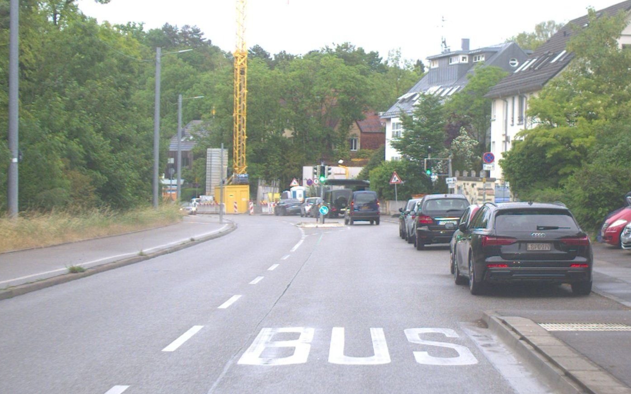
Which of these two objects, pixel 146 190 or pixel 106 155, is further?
pixel 146 190

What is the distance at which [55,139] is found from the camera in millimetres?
52364

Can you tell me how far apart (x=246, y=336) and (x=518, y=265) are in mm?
7387

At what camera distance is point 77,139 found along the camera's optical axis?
53.6 metres

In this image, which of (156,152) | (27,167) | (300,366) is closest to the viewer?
(300,366)

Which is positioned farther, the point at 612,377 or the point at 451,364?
the point at 451,364

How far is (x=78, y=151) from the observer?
196 feet

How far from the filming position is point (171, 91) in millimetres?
78965

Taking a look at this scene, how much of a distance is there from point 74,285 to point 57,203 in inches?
977

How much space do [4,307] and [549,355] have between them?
9.91 metres

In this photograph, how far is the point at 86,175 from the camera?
5799 centimetres

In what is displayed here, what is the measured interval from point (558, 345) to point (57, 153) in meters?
38.9

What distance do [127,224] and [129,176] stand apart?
20.4ft

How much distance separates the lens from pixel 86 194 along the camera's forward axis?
5816 cm

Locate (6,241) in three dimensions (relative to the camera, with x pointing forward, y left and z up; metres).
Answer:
(37.06, 7.44, -1.06)

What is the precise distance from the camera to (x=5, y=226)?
1482 inches

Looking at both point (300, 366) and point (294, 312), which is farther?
point (294, 312)

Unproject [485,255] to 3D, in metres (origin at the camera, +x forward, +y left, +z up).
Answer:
(24.72, -2.71, -0.93)

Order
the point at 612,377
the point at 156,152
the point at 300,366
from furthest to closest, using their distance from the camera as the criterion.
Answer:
the point at 156,152 → the point at 300,366 → the point at 612,377

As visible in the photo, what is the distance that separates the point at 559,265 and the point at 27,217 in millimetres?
22901

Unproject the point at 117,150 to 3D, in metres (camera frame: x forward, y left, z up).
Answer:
(63.15, 8.10, 1.88)

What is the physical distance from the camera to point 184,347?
15757 millimetres

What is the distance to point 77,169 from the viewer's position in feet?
191
